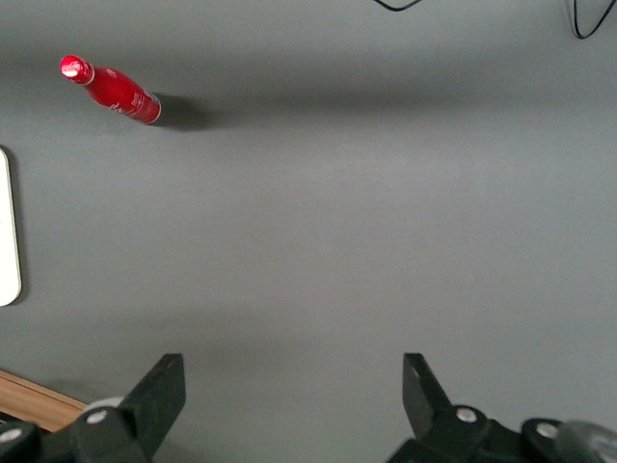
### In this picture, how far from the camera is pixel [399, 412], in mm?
672 millimeters.

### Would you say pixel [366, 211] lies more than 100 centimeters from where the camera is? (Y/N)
N.

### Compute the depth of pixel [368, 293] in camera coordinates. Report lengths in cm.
62.0 centimeters.

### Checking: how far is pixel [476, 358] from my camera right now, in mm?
642 millimeters.

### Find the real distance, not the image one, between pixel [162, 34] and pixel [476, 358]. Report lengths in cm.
70.3 centimeters.

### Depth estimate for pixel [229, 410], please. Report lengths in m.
0.636 meters.

